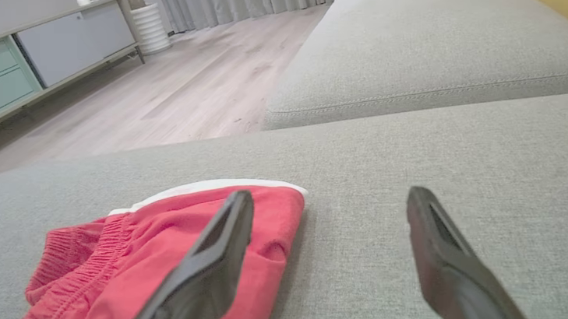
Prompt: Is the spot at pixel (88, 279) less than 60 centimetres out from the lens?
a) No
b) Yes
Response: b

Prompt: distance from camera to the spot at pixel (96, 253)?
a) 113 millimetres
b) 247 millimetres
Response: b

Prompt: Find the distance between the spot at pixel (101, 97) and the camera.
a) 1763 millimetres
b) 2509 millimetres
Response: b

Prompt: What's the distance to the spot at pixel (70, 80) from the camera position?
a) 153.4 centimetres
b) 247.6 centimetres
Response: b

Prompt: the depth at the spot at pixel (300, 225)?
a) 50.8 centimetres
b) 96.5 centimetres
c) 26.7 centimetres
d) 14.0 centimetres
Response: c

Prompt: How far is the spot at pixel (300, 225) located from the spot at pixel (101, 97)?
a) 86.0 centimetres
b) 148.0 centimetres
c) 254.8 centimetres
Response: c

